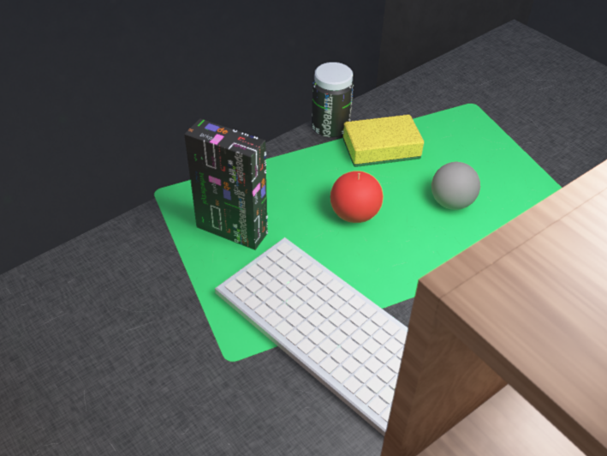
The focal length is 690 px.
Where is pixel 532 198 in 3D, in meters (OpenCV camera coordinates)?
(0.351, -0.045, 1.066)

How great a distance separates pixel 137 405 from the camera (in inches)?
31.95

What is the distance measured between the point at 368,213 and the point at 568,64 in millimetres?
608

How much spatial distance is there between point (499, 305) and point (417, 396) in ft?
0.354

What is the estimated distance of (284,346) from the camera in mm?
856

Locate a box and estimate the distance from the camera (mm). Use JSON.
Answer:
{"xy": [228, 183], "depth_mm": 909}

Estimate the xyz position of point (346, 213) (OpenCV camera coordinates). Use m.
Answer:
(0.061, -0.020, 0.986)

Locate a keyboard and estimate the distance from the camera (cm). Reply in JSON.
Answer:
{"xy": [322, 327], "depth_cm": 87.2}

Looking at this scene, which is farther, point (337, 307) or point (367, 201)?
point (367, 201)

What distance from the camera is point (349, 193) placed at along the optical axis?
3.197 ft

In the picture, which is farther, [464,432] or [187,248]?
[187,248]

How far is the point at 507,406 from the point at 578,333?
22.7 centimetres

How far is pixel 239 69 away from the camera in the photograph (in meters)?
2.867

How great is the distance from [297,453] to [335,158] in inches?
19.96

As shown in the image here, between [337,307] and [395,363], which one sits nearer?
[395,363]

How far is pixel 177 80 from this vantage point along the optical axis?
280.4cm

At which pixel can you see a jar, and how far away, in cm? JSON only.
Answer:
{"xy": [331, 99], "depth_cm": 109.6}

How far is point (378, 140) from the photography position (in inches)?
43.28

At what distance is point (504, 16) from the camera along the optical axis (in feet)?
8.522

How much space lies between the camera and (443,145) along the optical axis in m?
1.151

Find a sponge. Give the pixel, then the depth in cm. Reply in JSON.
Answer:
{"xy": [383, 141], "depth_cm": 109.8}
